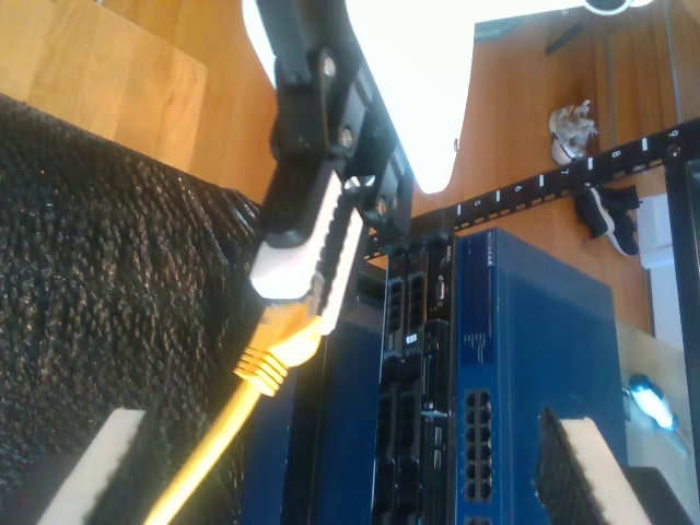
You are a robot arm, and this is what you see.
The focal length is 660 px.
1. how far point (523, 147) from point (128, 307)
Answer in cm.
231.4
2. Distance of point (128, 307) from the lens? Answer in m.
0.564
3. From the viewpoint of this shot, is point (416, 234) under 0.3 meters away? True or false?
false
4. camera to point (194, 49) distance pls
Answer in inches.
67.3
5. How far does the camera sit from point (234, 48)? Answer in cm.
180.4
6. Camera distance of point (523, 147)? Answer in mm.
2659
